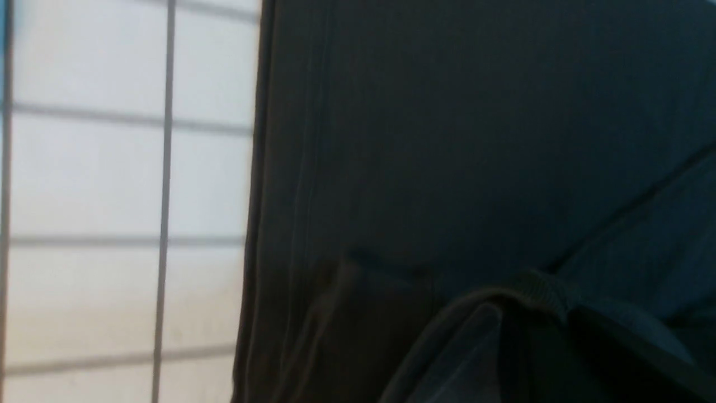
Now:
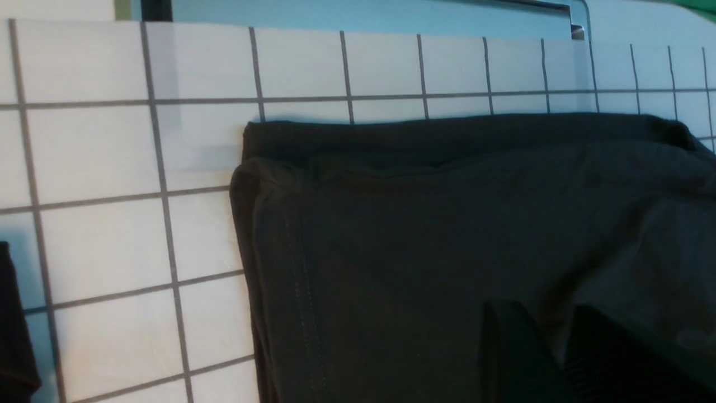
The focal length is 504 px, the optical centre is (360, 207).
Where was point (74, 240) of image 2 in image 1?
out of view
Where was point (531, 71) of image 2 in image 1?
out of view
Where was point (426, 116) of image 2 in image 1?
out of view
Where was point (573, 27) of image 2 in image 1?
out of view
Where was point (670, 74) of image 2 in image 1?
out of view
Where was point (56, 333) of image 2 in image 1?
out of view
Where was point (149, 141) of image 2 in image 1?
out of view
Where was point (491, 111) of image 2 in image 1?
out of view
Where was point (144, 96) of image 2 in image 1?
out of view
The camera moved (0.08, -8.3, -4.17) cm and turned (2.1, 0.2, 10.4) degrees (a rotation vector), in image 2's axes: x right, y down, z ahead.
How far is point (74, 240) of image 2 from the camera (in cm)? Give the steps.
In image 1: out of view, so can't triangulate
Estimated depth ≈ 19.4 cm
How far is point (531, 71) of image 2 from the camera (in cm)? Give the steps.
In image 1: out of view, so can't triangulate
Estimated depth ≈ 31.1 cm
